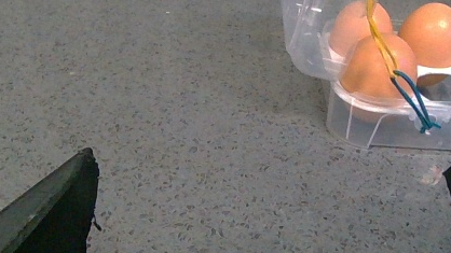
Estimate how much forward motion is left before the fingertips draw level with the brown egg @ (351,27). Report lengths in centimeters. Around 16.4 centimeters.
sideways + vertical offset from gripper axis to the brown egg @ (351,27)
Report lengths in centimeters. Right by 6.3 centimeters and down by 3.7 centimeters.
